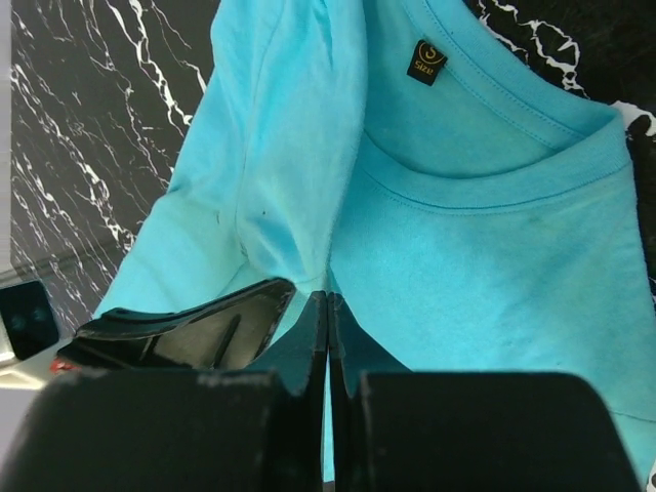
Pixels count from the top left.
Operator: Which of the collar at (492, 193) and the surface at (531, 40) is at the front, depth-wise?
Robot: The surface at (531, 40).
Operator: Give me the depth of the surface at (418, 241). In centimetres, please. Roughly is fine. Say it as you would aloud.
Robot: Twenty-three centimetres.
Operator: i need the depth for the surface at (375, 118)
In centimetres, please. Roughly is fine. Say it as you would aloud.
Robot: Twenty-two centimetres.
